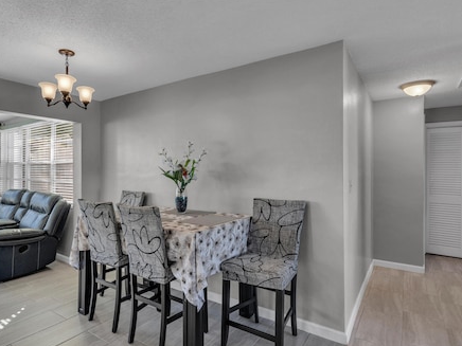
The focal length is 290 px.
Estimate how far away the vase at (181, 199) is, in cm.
305.3
